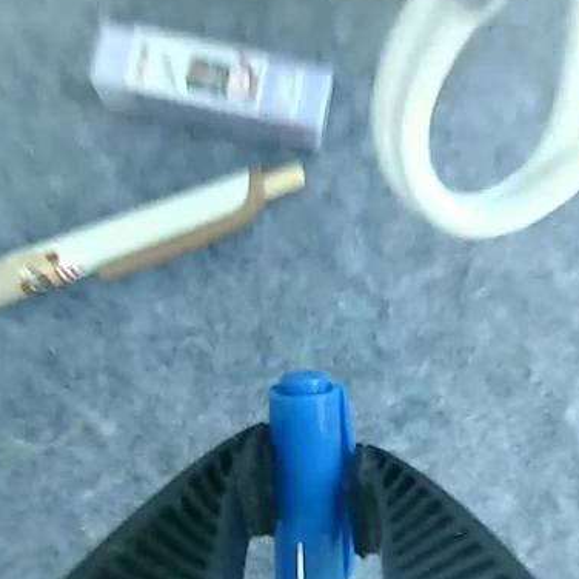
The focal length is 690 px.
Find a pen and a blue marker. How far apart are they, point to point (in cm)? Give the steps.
Pen: at (123, 244), depth ≈ 17.7 cm
Blue marker: at (311, 436), depth ≈ 12.5 cm
Offset in the image plane ≈ 6.5 cm
Depth offset = 17.7 - 12.5 = 5.2 cm
Total distance = sqrt(offset in the image plane^2 + depth offset^2) = sqrt(6.5^2 + 5.2^2) = 8.3 cm
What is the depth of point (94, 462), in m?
0.175
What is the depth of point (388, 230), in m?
0.193
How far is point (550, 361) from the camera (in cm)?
19.3
